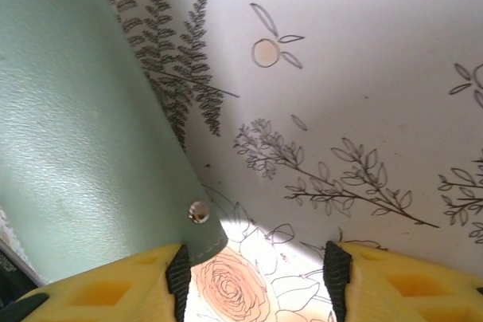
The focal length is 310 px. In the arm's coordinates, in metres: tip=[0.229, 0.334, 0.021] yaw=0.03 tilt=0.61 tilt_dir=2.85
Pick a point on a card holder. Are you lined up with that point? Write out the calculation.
Card holder: pixel (79, 146)
Where the gripper would land if it went straight down: (277, 239)
Offset right in the picture ≈ -0.039 m
Offset up in the picture ≈ 0.036 m
Picture right, in the arm's axes = (cos(yaw), sin(yaw)) = (cos(0.03), sin(0.03)) = (1.000, 0.030)
Picture up, in the arm's axes = (-sin(yaw), cos(yaw)) = (-0.030, 1.000)
Move = offset right · picture right + offset up · picture up = -0.039 · (1.000, 0.030) + 0.036 · (-0.030, 1.000) = (-0.040, 0.035) m
Target = tip + move = (0.229, 0.334) + (-0.040, 0.035) = (0.189, 0.369) m
Length of the move = √((-0.040)² + 0.035²) = 0.053 m
Lined up (within 0.02 m)? 0.053 ≥ 0.02, so no
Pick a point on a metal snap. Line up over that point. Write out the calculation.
Metal snap: pixel (198, 211)
Where the gripper would land if it went straight down: (277, 239)
Offset right in the picture ≈ -0.018 m
Offset up in the picture ≈ 0.013 m
Picture right, in the arm's axes = (cos(yaw), sin(yaw)) = (cos(0.03), sin(0.03)) = (1.000, 0.030)
Picture up, in the arm's axes = (-sin(yaw), cos(yaw)) = (-0.030, 1.000)
Move = offset right · picture right + offset up · picture up = -0.018 · (1.000, 0.030) + 0.013 · (-0.030, 1.000) = (-0.018, 0.012) m
Target = tip + move = (0.229, 0.334) + (-0.018, 0.012) = (0.211, 0.346) m
Length of the move = √((-0.018)² + 0.012²) = 0.022 m
Lined up before moving (within 0.02 m)? 0.022 ≥ 0.02, so no
